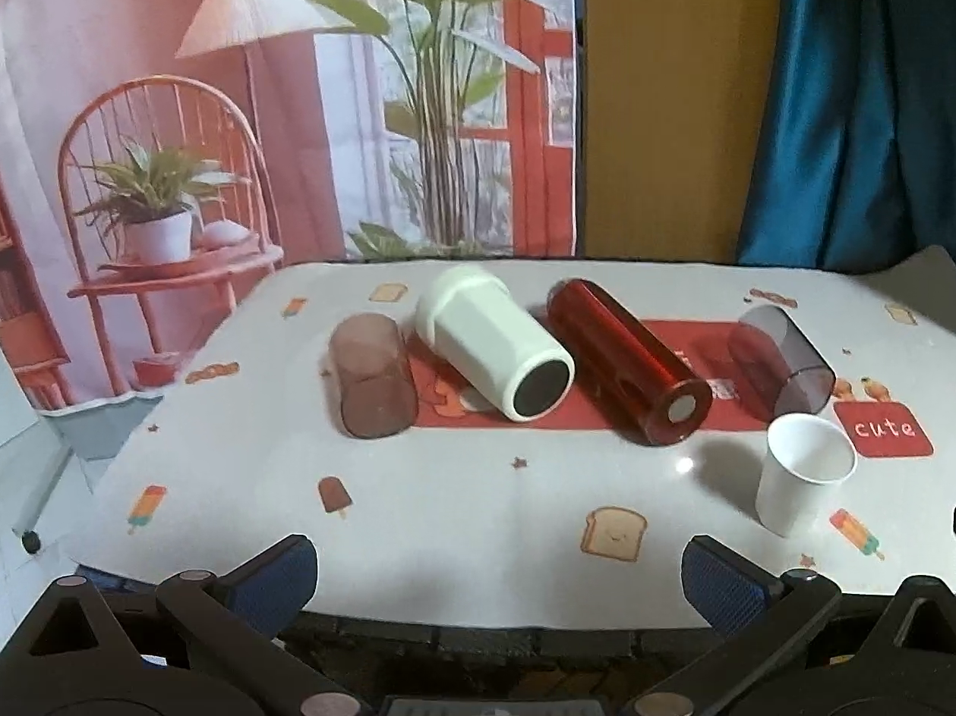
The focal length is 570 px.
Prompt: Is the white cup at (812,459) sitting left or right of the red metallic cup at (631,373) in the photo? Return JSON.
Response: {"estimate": "right"}

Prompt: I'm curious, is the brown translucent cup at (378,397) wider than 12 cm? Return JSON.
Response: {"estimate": false}

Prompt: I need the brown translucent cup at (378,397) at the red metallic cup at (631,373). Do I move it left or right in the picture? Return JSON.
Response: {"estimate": "right"}

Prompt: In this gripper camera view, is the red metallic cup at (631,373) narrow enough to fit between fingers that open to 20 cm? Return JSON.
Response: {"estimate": true}

